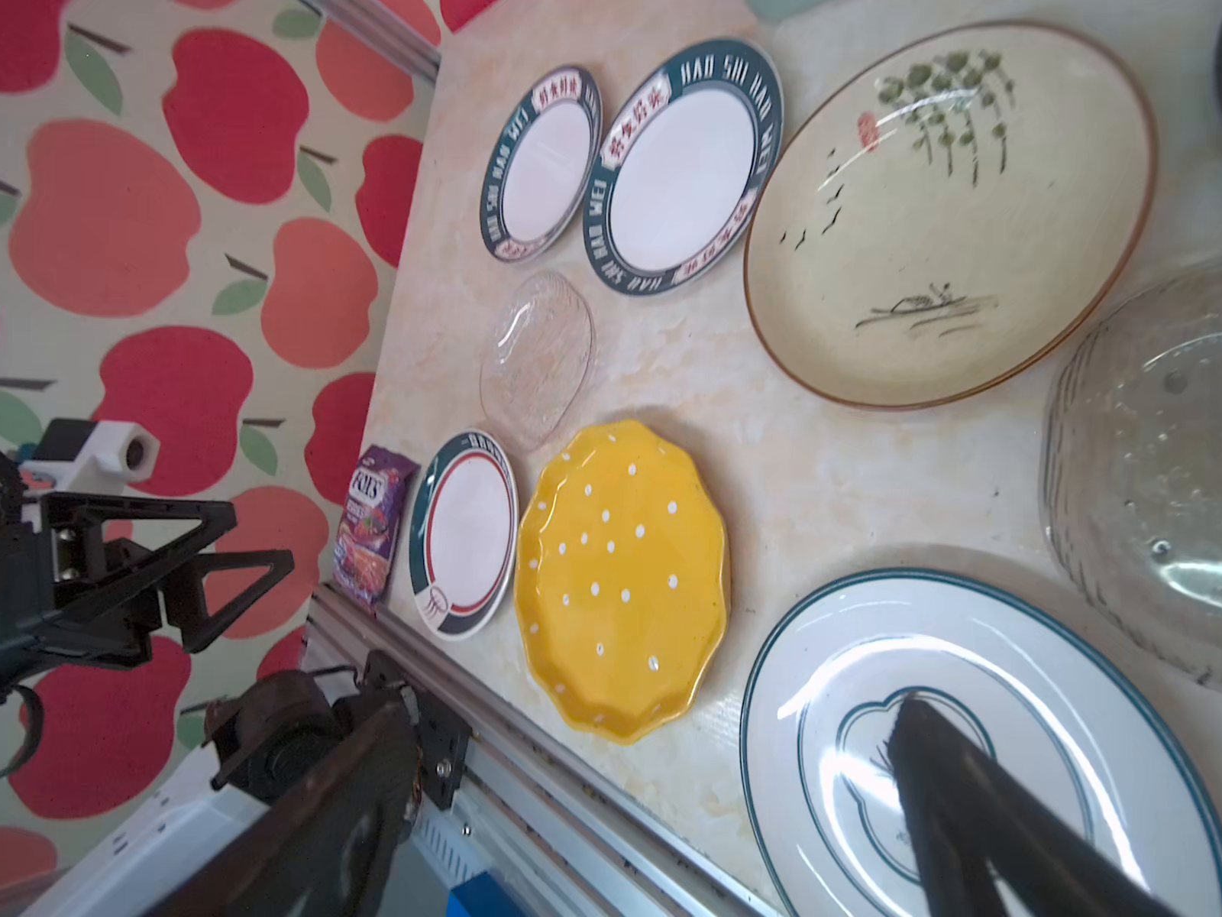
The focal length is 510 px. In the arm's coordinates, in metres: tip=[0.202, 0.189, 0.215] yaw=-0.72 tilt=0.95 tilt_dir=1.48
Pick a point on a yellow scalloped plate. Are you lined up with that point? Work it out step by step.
Yellow scalloped plate: at (625, 549)
Where the gripper would land if lowered straight down: (913, 635)
Gap right in the picture ≈ -0.180 m
Gap up in the picture ≈ 0.046 m
Picture right, in the arm's axes = (cos(yaw), sin(yaw)) = (cos(-0.72), sin(-0.72)) = (0.752, -0.659)
Picture up, in the arm's axes = (-sin(yaw), cos(yaw)) = (0.659, 0.752)
Move = gap right × picture right + gap up × picture up = -0.180 × (0.752, -0.659) + 0.046 × (0.659, 0.752) = (-0.105, 0.153) m
Target = tip + move = (0.202, 0.189) + (-0.105, 0.153) = (0.097, 0.342) m
Distance to move = √((-0.105)² + 0.153²) = 0.186 m
Lined up (within 0.02 m)? 0.186 ≥ 0.02, so no
